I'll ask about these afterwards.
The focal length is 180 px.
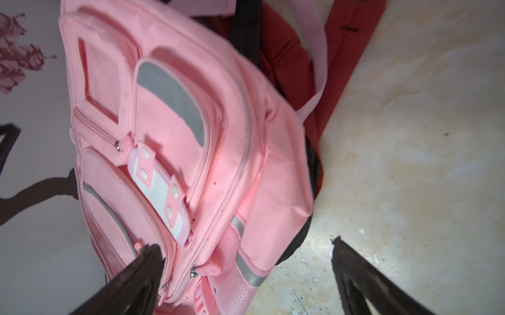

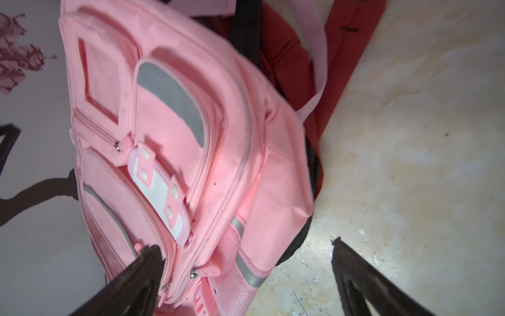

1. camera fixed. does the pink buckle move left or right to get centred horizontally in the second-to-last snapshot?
right
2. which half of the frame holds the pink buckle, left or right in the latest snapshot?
left
